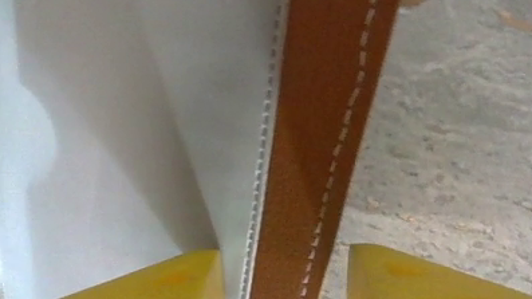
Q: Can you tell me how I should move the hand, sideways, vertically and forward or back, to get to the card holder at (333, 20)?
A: Right 0.2 inches; up 1.9 inches; back 0.2 inches.
